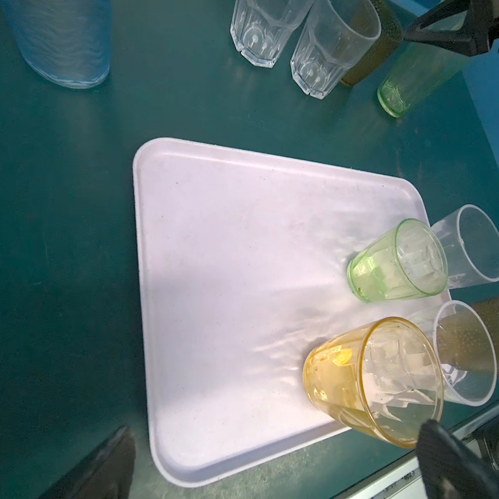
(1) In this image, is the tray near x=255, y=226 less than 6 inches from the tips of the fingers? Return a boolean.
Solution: False
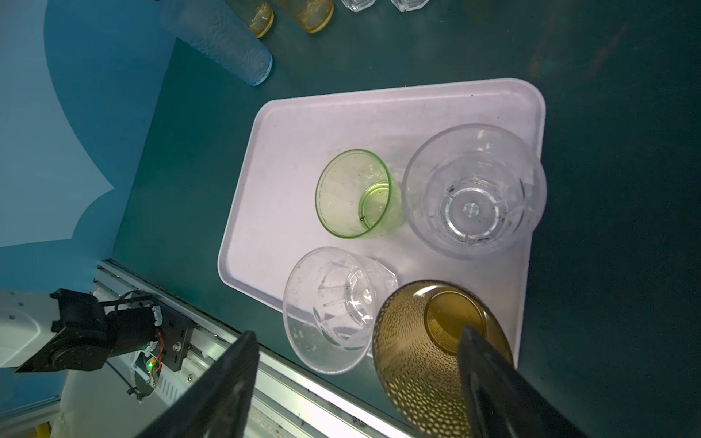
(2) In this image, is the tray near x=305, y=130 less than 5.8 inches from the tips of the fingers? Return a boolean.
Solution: False
